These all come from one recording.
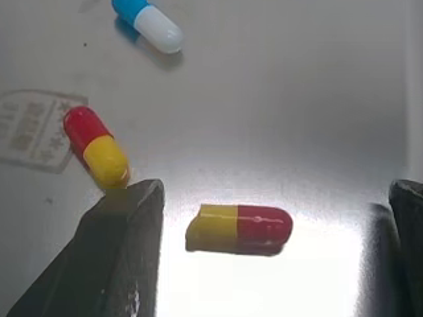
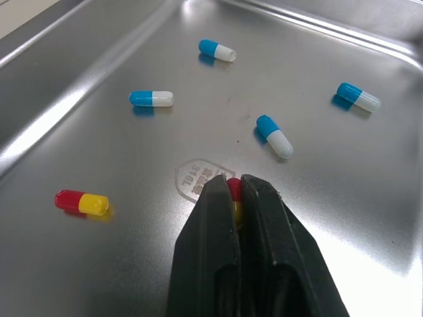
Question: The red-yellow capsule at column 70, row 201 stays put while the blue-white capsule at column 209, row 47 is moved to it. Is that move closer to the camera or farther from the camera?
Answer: closer

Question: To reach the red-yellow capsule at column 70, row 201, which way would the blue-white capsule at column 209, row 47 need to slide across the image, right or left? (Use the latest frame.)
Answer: left

